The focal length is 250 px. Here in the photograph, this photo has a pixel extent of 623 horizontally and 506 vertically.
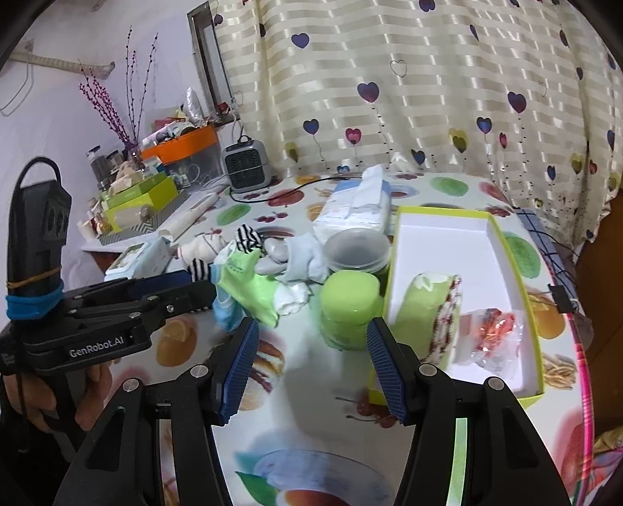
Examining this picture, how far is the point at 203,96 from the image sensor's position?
719 mm

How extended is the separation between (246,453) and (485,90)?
0.82 metres

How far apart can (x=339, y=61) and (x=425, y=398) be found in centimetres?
74.0

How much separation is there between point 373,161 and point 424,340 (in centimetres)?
62.0

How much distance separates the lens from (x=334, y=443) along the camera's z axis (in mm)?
148

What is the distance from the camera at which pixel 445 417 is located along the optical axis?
1.97 inches

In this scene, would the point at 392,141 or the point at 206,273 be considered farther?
the point at 392,141

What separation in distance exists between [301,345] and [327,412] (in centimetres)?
7.6

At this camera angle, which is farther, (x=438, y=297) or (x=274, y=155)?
(x=274, y=155)

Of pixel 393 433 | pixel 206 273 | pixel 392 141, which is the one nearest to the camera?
pixel 393 433

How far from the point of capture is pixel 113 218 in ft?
1.82

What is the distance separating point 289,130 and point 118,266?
0.59m

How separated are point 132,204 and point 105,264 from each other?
0.55 meters

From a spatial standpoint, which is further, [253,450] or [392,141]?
[392,141]

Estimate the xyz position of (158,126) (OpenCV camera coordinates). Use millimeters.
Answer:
(-564, -476, 688)

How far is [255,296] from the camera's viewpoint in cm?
26.8

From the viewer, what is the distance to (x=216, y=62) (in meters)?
0.67

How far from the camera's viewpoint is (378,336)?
99 millimetres

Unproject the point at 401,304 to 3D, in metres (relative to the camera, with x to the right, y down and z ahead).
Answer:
(0.087, 0.049, 0.222)

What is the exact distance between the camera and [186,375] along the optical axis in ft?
0.23

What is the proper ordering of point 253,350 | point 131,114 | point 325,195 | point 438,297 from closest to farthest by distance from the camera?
point 253,350
point 438,297
point 325,195
point 131,114

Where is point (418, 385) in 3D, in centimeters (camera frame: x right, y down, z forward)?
(3.7, 4.5, 6.9)

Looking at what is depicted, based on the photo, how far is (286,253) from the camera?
25.8 centimetres
